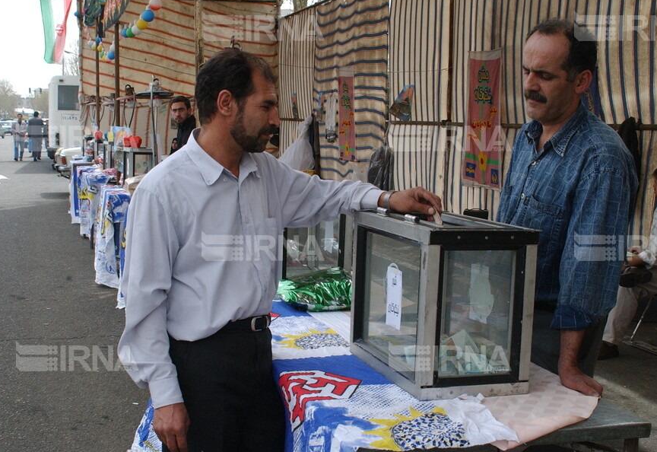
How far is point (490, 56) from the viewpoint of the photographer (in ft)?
16.7

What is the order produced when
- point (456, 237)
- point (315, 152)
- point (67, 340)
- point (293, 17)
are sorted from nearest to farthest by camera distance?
point (456, 237) < point (67, 340) < point (315, 152) < point (293, 17)

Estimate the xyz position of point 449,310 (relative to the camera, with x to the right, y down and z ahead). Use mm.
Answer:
(336, 237, 1877)

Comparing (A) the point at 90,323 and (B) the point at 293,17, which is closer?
(A) the point at 90,323

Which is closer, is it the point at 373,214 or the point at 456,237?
the point at 456,237

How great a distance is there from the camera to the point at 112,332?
563cm

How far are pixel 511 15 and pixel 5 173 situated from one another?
20.1m

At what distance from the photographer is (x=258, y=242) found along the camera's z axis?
2046 millimetres

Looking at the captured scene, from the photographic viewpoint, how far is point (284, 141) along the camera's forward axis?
10374 mm

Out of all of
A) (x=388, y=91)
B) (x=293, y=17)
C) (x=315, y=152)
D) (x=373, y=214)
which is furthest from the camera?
(x=293, y=17)

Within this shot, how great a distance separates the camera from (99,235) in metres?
7.06

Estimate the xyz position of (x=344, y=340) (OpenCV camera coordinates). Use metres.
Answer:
(0.06, 0.42, 2.45)

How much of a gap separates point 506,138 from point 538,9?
918 mm

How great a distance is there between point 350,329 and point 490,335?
52cm

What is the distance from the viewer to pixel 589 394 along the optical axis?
1901mm

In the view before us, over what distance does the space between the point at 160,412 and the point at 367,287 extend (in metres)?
0.77

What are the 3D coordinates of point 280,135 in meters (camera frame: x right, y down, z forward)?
(-0.76, -1.43, 10.56)

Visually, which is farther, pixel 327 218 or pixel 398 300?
pixel 327 218

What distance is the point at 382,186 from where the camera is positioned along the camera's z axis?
615 centimetres

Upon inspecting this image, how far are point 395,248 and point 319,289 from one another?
997 millimetres

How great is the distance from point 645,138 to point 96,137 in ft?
30.8

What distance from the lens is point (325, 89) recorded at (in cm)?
838

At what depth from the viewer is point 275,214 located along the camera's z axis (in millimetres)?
2237
